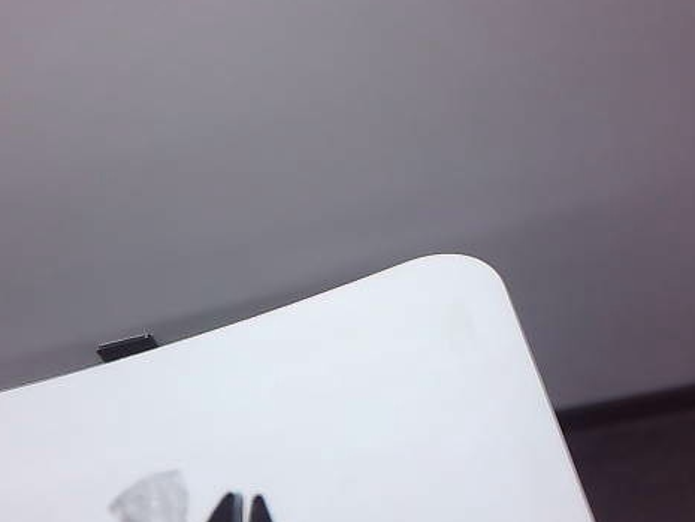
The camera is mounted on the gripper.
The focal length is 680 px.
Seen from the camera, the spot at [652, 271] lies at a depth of 93.5 cm.
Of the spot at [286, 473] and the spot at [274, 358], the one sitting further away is the spot at [274, 358].
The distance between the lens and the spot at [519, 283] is 93.6 cm.
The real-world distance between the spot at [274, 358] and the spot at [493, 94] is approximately 42.1 cm.
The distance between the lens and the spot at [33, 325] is 94.4 cm.
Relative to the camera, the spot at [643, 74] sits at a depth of 73.8 cm.
